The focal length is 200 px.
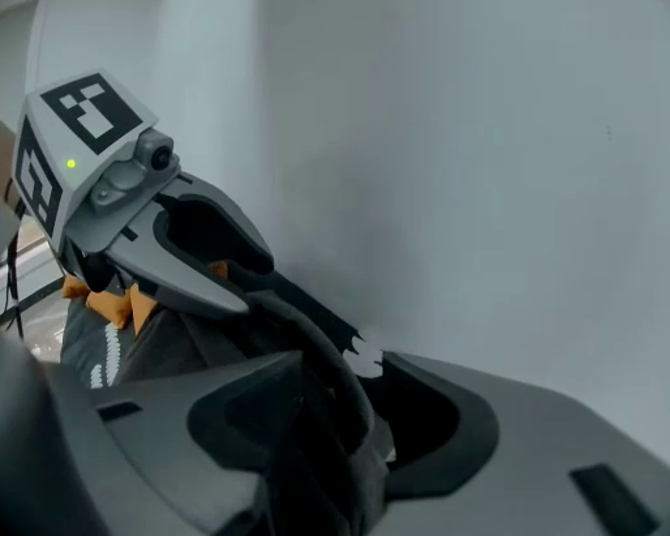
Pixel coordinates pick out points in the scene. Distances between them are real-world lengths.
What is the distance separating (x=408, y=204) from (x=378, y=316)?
0.114 m

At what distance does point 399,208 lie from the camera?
0.142 metres

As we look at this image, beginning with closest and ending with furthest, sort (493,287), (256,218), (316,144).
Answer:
1. (493,287)
2. (316,144)
3. (256,218)

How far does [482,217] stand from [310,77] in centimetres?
18.9

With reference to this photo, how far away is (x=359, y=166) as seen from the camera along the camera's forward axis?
14.8 cm

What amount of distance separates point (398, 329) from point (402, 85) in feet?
0.681

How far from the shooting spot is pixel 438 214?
0.126m

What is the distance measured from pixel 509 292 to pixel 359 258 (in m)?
0.127

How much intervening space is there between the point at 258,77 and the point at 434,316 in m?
0.324

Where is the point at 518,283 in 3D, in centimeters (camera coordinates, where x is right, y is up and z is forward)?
(12.7, -1.3, 10.7)

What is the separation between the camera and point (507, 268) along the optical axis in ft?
0.357

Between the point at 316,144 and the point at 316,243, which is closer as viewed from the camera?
the point at 316,144

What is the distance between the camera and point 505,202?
0.315 ft

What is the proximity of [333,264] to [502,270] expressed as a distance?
0.151m

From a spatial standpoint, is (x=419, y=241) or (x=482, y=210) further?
(x=419, y=241)

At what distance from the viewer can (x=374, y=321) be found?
20.1 cm

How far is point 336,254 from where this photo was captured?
198 millimetres

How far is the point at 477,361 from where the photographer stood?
0.478 feet

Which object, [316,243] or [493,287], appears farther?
[316,243]

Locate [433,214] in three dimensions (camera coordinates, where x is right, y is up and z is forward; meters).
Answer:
(0.071, 0.038, 0.129)

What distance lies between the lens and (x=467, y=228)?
11.8 cm

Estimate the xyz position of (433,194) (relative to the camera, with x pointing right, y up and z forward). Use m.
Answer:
(0.069, 0.051, 0.123)

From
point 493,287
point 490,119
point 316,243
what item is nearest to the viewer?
point 490,119
